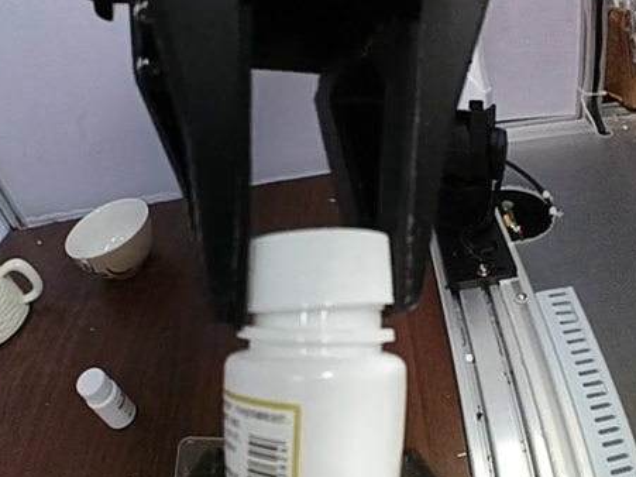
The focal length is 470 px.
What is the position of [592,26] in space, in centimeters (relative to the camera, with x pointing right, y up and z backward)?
(38.0, 28.8, -53.3)

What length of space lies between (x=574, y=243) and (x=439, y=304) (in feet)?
0.54

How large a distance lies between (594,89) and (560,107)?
0.06 metres

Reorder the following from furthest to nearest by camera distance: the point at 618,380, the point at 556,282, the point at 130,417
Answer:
the point at 556,282, the point at 130,417, the point at 618,380

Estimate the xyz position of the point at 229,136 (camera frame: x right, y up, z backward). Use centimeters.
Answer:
(-1.4, 1.6, -7.2)

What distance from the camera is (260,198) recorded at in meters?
0.64

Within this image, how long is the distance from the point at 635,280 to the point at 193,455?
0.44 meters

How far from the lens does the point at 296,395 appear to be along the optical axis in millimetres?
69

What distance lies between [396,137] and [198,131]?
0.04m

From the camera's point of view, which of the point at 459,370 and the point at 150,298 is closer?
the point at 459,370

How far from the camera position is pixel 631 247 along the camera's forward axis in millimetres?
426

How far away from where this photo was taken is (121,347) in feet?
1.55

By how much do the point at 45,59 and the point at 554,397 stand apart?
0.78 meters

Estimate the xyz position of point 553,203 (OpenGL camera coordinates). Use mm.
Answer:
(272, 39, -502)

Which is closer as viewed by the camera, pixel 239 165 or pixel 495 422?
pixel 239 165

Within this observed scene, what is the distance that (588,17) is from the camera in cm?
52.9

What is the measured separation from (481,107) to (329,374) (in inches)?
14.49

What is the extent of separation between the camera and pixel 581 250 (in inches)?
17.35

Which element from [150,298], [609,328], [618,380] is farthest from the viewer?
[150,298]

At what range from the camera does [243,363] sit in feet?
0.25

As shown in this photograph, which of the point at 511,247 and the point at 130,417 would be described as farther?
the point at 511,247

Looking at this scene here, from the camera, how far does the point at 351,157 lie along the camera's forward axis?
0.12 metres

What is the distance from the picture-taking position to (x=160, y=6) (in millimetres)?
67
